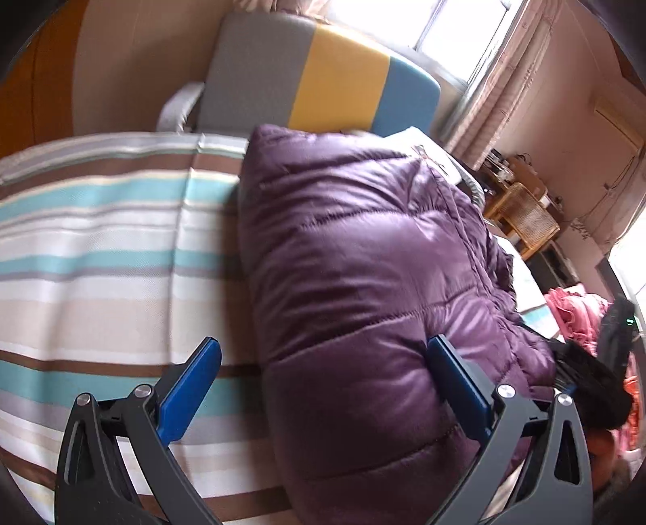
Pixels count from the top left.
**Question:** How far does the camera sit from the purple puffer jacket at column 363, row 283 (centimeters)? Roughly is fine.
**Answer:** 11 cm.

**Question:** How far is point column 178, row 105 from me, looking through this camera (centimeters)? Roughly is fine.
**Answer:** 45 cm.

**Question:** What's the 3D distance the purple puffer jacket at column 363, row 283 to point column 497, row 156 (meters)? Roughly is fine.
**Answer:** 2.18 m.

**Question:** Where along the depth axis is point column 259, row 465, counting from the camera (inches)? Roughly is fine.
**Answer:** 4 in.

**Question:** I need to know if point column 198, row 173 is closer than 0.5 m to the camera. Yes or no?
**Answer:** Yes.

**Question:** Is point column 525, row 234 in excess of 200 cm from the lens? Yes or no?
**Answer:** No.

